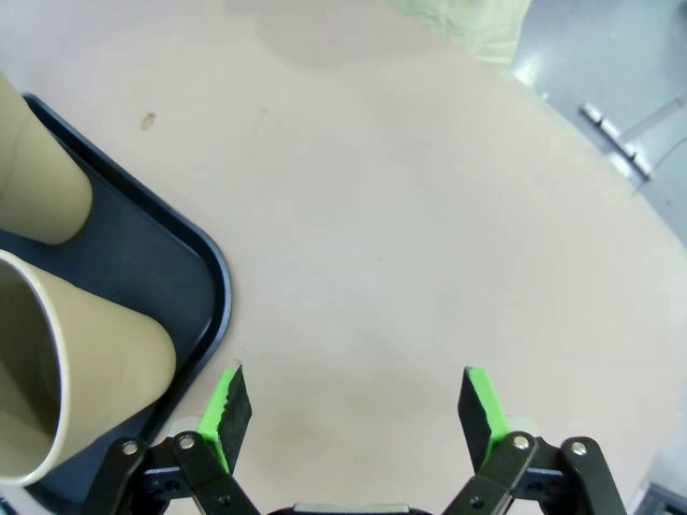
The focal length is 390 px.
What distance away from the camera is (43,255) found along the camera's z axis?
0.24 meters

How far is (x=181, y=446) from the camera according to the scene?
0.09m

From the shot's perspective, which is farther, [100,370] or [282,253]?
[282,253]

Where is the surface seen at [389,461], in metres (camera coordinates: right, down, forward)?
(0.032, 0.139, 0.257)

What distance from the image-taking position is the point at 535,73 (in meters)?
1.53

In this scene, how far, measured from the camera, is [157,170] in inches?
10.59

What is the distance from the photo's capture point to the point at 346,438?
0.839 feet

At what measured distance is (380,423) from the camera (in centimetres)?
26.1

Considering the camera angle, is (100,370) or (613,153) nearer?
(100,370)

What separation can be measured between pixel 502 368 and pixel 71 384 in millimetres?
281

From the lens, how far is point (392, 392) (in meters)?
0.27

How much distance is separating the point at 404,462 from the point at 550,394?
0.446 ft

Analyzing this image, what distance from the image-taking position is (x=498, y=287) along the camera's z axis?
29.0 centimetres

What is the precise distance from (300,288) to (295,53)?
0.20m

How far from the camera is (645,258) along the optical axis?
32.2 centimetres

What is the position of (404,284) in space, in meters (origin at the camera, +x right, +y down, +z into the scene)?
(0.044, 0.011, 0.280)

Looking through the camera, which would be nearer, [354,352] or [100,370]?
[100,370]

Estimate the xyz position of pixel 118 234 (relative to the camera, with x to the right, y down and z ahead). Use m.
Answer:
(-0.168, -0.027, 0.255)

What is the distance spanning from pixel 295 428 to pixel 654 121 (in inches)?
97.56

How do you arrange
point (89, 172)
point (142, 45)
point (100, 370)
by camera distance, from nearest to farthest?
point (100, 370), point (89, 172), point (142, 45)

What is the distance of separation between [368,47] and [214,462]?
0.34 metres

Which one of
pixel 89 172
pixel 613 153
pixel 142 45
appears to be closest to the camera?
pixel 89 172

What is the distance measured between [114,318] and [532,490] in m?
0.18
